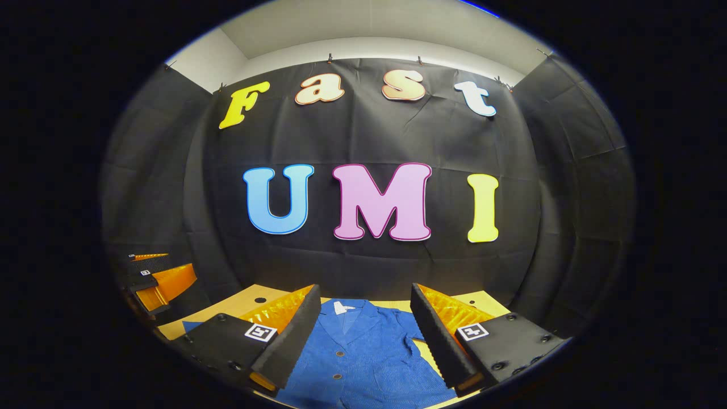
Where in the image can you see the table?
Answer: column 250, row 297
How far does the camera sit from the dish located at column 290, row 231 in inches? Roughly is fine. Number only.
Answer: no dish visible
